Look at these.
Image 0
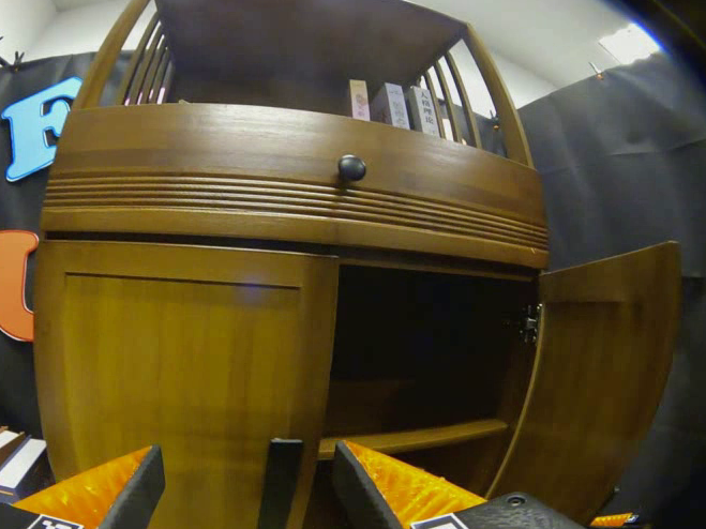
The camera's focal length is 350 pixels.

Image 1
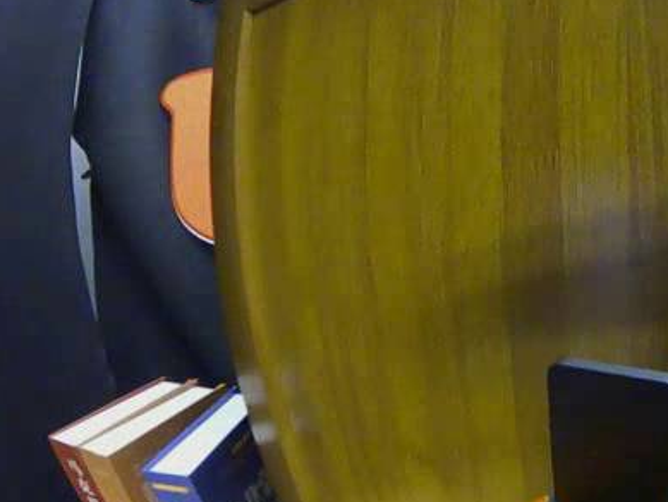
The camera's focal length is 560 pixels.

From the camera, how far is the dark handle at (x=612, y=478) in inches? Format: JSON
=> {"answer_in": 3.9}
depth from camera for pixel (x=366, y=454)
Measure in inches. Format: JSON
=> {"answer_in": 9.2}
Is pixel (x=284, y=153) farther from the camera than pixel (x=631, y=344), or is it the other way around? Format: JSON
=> {"answer": "pixel (x=284, y=153)"}
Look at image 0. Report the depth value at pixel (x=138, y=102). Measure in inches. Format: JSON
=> {"answer_in": 17.3}
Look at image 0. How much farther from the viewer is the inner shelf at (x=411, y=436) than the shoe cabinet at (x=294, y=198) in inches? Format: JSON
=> {"answer_in": 2.1}
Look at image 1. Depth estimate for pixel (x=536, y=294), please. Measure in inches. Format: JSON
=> {"answer_in": 6.3}
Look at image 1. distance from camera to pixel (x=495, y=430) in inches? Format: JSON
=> {"answer_in": 6.9}
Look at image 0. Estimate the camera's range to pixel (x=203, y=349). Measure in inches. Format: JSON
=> {"answer_in": 10.2}
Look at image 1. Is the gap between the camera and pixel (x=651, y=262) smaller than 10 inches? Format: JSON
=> {"answer": true}
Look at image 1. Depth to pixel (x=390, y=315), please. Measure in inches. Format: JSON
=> {"answer_in": 8.0}
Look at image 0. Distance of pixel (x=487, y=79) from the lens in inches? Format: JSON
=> {"answer_in": 18.0}
